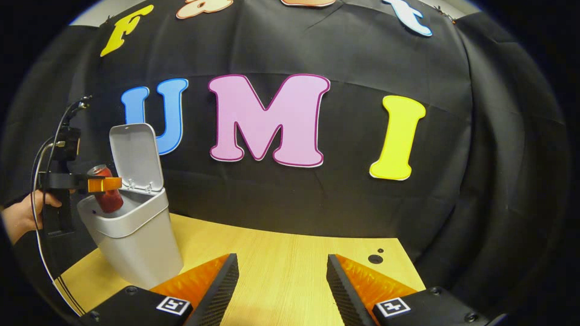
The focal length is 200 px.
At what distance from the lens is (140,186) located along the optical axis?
0.404m

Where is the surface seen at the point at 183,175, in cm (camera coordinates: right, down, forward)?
(-38.8, 4.4, 63.5)

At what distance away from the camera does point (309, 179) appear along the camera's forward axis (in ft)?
1.950

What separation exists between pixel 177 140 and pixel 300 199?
0.476 metres

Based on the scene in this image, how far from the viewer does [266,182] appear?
2.013ft

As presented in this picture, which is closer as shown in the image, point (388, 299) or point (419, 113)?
point (388, 299)

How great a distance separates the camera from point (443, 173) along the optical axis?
0.543m

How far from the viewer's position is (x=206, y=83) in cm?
51.5

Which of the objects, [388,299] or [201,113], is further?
[201,113]

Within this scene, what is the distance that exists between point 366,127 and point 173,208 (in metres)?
0.814

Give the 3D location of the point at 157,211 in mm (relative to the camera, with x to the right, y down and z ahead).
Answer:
(-301, 117, 354)

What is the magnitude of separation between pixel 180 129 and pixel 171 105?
0.102 metres

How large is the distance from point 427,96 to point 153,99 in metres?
0.919

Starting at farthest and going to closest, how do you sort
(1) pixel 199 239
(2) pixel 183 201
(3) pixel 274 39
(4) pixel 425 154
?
(2) pixel 183 201, (1) pixel 199 239, (4) pixel 425 154, (3) pixel 274 39

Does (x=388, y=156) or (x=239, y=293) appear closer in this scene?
(x=239, y=293)

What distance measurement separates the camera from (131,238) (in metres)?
0.259

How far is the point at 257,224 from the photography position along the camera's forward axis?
69.1 cm

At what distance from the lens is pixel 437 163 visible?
534 millimetres

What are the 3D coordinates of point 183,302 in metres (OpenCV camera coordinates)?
(-0.049, 0.072, 0.056)

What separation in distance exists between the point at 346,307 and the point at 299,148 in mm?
502

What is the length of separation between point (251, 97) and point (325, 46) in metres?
0.278

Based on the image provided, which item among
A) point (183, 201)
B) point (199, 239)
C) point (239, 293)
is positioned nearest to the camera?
point (239, 293)

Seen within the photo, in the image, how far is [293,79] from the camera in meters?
0.496
